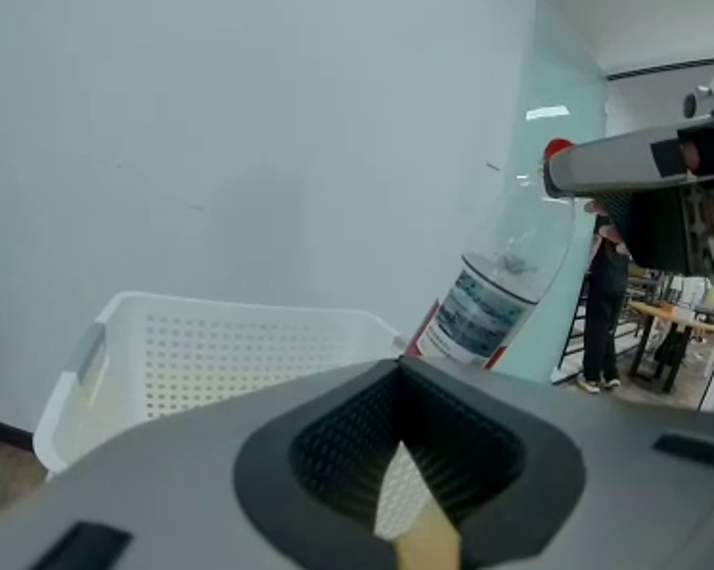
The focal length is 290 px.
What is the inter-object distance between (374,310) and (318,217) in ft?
1.31

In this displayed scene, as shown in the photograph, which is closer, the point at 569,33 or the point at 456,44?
the point at 456,44

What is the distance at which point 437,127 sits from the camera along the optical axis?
907 millimetres

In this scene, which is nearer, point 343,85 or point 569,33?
point 343,85

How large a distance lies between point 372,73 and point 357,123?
0.589 ft

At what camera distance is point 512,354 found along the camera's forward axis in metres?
1.37

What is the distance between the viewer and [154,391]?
355 mm

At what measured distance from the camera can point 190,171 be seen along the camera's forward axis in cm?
69.3

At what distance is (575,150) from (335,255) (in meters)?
0.83

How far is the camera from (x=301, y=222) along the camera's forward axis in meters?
0.86

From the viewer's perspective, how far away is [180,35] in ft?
1.77

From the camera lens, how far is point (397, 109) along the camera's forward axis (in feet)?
2.73

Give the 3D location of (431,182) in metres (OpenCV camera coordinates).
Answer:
(0.269, -0.368, 0.975)

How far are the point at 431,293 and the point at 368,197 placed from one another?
0.47 m

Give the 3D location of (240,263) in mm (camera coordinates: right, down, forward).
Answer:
(-338, -55, 827)

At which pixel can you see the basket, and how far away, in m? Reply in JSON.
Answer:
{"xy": [198, 349], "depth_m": 0.367}

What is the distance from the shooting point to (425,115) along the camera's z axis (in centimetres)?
87.5

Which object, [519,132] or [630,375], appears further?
[630,375]
